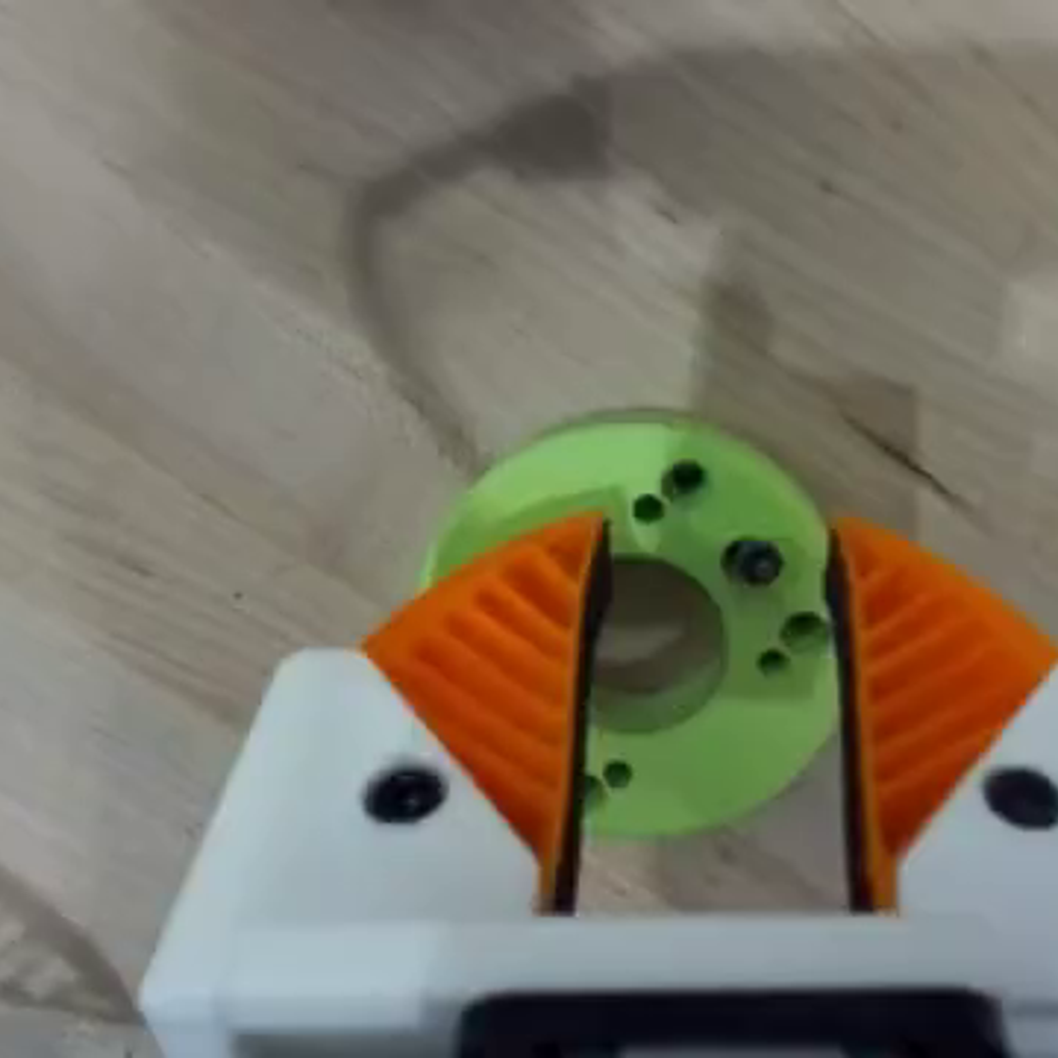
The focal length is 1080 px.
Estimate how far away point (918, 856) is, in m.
0.106
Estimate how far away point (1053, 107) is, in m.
0.211
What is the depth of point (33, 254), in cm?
22.2
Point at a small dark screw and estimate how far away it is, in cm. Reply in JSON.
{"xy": [409, 792], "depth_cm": 11.9}
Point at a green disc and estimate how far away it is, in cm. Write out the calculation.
Pixel: (709, 733)
Edges: (546, 433), (781, 786)
Size in the image = sqrt((781 - 546)**2 + (786 - 433)**2) = 424 px
Physical size ~ 8.8 cm
Depth = focal length * physical size / size in the image = 1080 * 8.8 / 424 = 22.4 cm
